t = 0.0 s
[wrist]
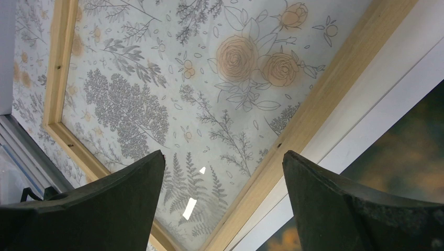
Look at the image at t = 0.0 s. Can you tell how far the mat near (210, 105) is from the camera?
21.9 cm
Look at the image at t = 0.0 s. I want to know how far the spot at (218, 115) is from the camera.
21.7 cm
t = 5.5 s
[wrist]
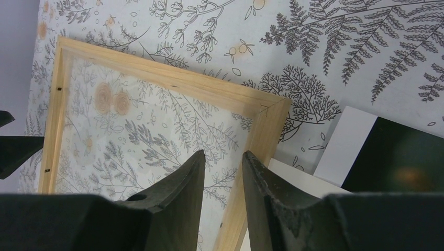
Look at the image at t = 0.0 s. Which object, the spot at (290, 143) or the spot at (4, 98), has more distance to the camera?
The spot at (4, 98)
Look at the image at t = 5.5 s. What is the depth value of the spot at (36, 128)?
39.5 cm
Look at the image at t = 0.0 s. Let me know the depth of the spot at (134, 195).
10.0 cm
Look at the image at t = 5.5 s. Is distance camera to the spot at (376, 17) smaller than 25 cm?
Yes
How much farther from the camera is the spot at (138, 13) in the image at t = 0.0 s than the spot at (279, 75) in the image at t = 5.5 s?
8.1 cm
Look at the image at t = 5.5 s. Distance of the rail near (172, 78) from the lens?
19.8 cm
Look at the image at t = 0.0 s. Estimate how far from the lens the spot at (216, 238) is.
23.2 cm
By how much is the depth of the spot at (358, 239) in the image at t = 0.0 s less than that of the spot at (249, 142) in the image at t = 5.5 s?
10.2 cm
